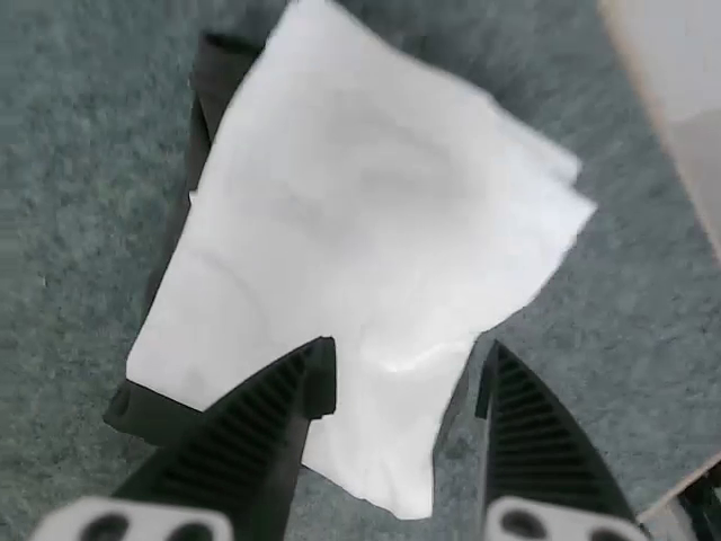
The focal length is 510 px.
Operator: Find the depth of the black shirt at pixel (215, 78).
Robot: 19.9 cm
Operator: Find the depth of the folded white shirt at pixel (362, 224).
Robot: 20.2 cm
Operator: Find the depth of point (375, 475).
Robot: 20.9 cm
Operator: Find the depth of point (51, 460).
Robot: 23.4 cm
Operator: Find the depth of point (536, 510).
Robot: 7.5 cm
